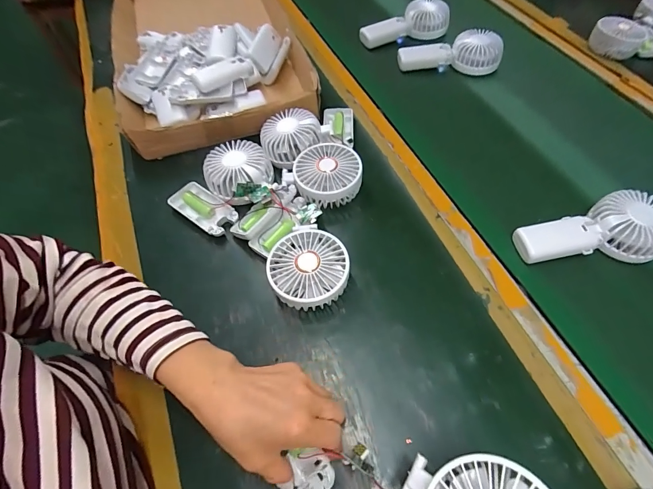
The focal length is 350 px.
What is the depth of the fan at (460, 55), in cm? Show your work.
Endpoints: (397, 52), (503, 52)
Real size ≈ 18.6 cm
Apparent size = 503 − 397 = 106 px
Distance from the camera = focal length × real size / apparent size = 350 × 18.6 / 106 = 61.4 cm
